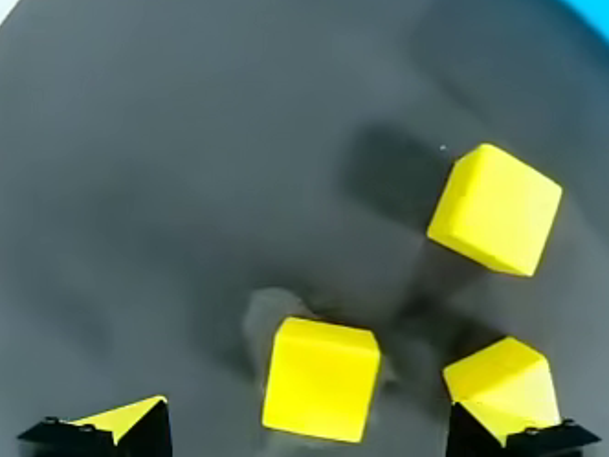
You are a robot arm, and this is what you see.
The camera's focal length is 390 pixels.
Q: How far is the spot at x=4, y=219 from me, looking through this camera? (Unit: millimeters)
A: The spot at x=4, y=219 sits about 147 millimeters away.
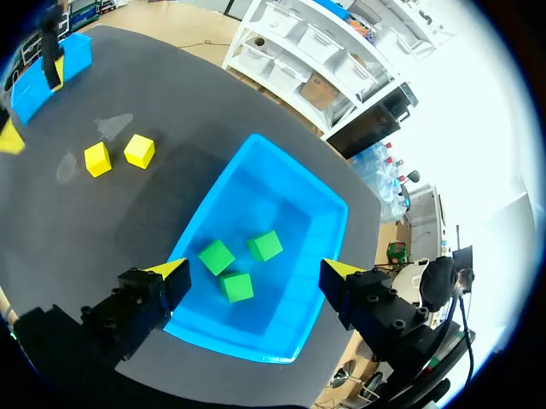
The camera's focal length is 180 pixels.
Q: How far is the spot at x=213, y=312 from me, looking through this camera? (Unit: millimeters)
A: The spot at x=213, y=312 sits about 185 millimeters away.
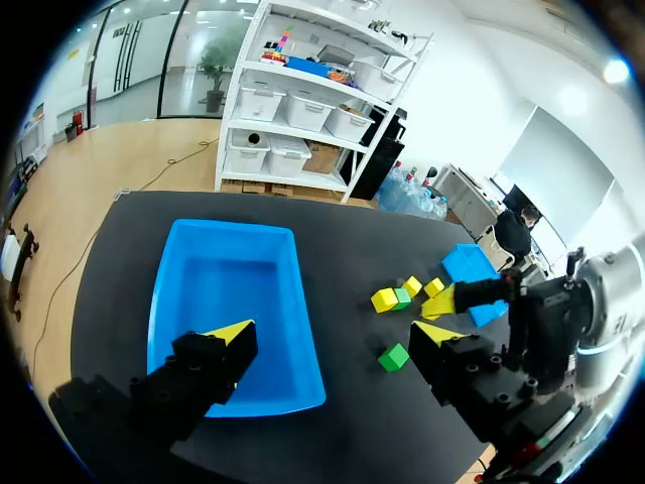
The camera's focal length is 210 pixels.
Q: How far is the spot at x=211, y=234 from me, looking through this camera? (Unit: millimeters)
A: The spot at x=211, y=234 sits about 255 millimeters away.
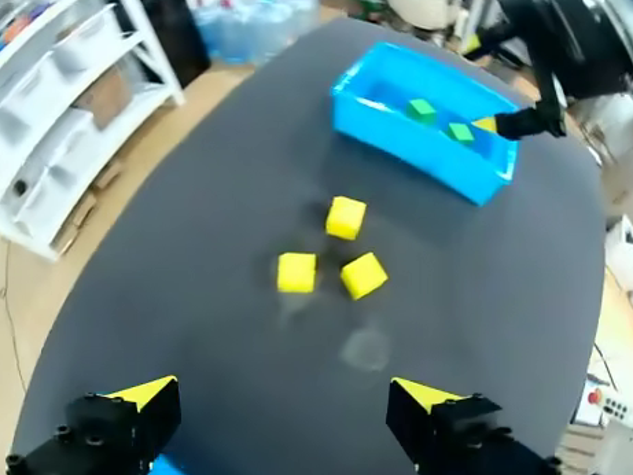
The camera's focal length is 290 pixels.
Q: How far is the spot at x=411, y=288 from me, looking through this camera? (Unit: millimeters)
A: The spot at x=411, y=288 sits about 291 millimeters away.
